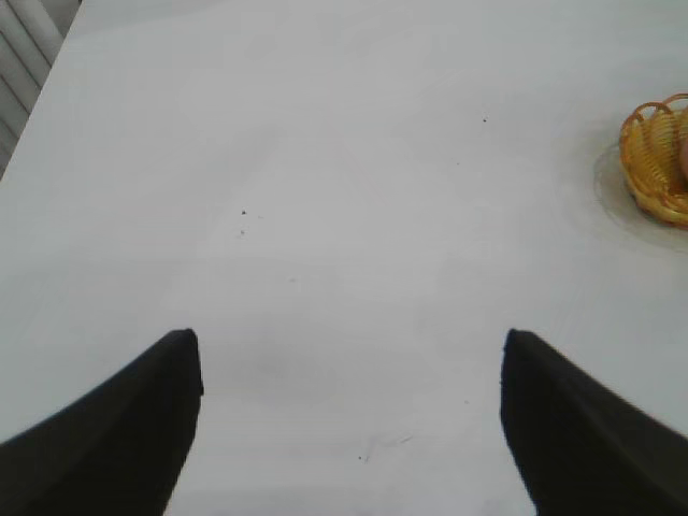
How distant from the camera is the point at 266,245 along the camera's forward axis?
41.2cm

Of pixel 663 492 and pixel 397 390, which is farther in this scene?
pixel 397 390

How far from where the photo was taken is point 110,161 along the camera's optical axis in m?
0.460

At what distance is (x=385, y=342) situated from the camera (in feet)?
1.209

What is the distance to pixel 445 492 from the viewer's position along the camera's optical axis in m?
0.316

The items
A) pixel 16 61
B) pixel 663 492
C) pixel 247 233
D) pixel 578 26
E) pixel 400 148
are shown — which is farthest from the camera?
pixel 16 61

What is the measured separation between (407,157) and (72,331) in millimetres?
282

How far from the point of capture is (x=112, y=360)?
0.362 meters

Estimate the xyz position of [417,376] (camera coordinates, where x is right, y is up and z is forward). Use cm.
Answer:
(4.3, -8.5, 35.5)

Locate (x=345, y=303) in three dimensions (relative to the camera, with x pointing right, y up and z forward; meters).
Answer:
(-0.004, -0.042, 0.385)

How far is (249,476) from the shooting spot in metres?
0.321

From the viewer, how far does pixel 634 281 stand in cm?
39.5

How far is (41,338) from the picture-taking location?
37.1cm

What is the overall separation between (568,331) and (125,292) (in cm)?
30.4

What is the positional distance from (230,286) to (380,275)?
0.106 metres

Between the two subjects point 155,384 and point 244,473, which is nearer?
point 155,384

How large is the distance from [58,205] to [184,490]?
0.245 metres

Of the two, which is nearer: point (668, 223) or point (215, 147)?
point (668, 223)

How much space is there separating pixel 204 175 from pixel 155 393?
1.219 feet

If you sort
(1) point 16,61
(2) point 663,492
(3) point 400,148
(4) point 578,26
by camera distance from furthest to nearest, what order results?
(1) point 16,61, (4) point 578,26, (3) point 400,148, (2) point 663,492

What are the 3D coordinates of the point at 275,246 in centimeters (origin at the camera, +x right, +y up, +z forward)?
(-5.6, -0.2, 41.2)

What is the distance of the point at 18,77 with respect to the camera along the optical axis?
641mm

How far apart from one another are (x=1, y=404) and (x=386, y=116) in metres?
0.356
